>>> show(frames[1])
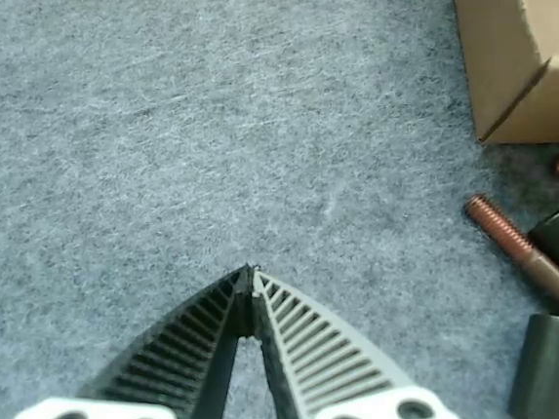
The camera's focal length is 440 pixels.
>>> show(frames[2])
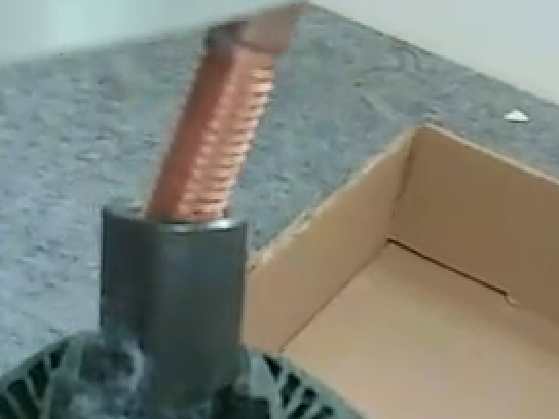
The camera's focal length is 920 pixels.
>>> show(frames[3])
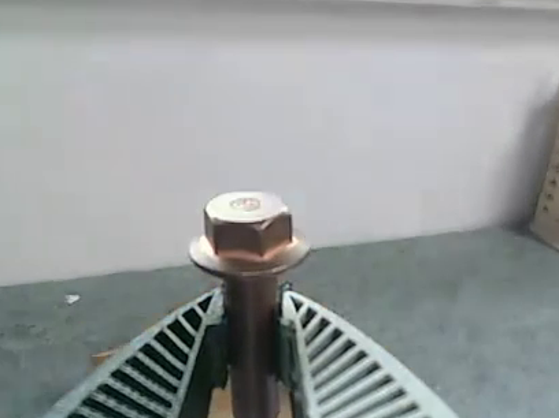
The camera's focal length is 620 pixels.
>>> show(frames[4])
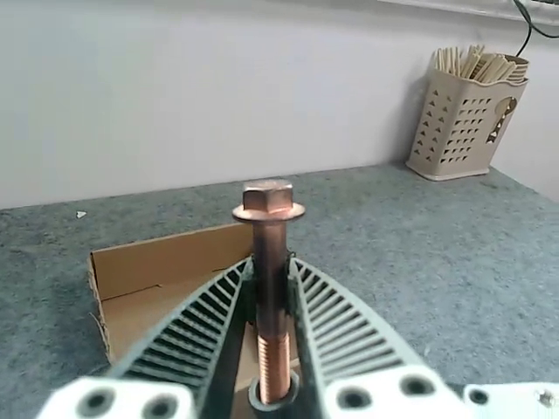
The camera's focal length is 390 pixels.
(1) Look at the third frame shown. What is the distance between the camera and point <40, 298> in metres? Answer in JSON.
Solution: {"answer_m": 0.495}
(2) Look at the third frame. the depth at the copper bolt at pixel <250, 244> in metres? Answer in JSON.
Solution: {"answer_m": 0.119}
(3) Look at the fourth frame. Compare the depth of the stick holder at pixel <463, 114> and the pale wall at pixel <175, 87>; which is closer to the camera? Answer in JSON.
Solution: {"answer": "pale wall"}
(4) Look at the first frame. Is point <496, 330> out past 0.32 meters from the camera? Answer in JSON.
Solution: {"answer": false}
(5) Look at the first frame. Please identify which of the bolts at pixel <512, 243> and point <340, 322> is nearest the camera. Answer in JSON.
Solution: {"answer": "point <340, 322>"}
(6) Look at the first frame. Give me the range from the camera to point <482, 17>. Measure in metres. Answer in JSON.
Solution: {"answer_m": 0.169}
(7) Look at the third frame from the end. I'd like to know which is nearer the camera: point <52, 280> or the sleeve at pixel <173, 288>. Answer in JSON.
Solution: {"answer": "sleeve at pixel <173, 288>"}
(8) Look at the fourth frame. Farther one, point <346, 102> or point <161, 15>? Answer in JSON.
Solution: {"answer": "point <346, 102>"}
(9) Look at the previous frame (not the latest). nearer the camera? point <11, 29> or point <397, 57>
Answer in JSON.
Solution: {"answer": "point <11, 29>"}
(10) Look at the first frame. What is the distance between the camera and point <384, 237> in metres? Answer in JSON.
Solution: {"answer_m": 0.167}
